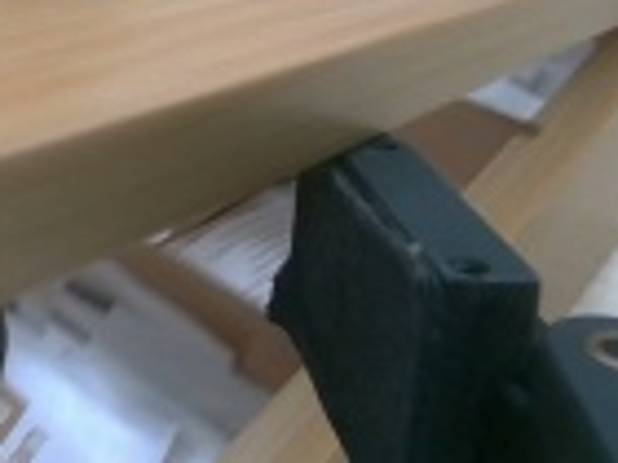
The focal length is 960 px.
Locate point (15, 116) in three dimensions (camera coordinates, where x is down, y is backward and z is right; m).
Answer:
(-0.007, -0.062, -0.019)

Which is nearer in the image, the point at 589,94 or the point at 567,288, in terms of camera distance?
the point at 589,94

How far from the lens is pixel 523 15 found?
128mm

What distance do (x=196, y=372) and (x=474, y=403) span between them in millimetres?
94

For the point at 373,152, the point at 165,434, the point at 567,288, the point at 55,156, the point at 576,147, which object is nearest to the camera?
the point at 55,156

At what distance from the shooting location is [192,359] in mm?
166

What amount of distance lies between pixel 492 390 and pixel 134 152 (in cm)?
3.2

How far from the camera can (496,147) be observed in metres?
0.197

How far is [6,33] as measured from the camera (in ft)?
0.240

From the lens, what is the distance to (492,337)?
7.6 cm

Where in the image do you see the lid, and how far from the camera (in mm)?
[11,191], 59 mm

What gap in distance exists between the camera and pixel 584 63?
0.212m

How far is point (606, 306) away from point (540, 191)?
94 mm

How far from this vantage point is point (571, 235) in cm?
21.4

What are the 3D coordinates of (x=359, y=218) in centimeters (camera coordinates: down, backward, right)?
(-0.1, -8.4, 0.4)

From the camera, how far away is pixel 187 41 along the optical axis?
0.080 meters

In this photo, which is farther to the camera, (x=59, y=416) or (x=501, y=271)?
(x=59, y=416)
